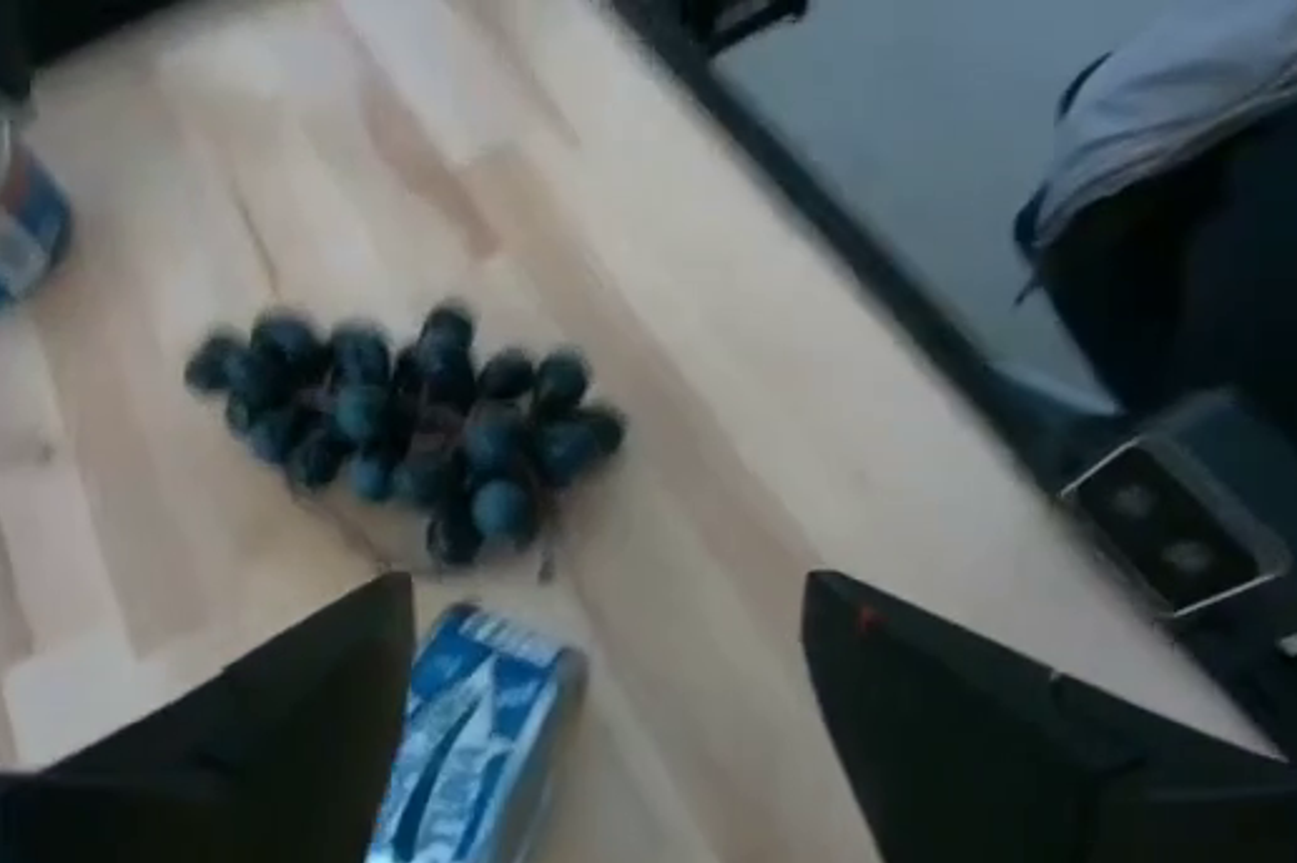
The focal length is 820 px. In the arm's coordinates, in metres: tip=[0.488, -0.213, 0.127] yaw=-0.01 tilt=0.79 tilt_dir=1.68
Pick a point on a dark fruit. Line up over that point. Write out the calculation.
Dark fruit: at (563, 372)
Spot straight below the gripper: (631, 726)
Gap right in the picture: about -0.016 m
Gap up in the picture: about 0.100 m
Picture right, in the arm's axes = (cos(yaw), sin(yaw)) = (cos(-0.01), sin(-0.01)) = (1.000, -0.010)
Picture up, in the arm's axes = (-sin(yaw), cos(yaw)) = (0.010, 1.000)
Move = gap right * picture right + gap up * picture up = -0.016 * (1.000, -0.010) + 0.100 * (0.010, 1.000) = (-0.015, 0.100) m
Goal = tip + move = (0.488, -0.213) + (-0.015, 0.100) = (0.473, -0.113) m
Distance to move = sqrt((-0.015)^2 + 0.100^2) = 0.101 m
Lined up already (within 0.02 m)? 0.101 >= 0.02, so no
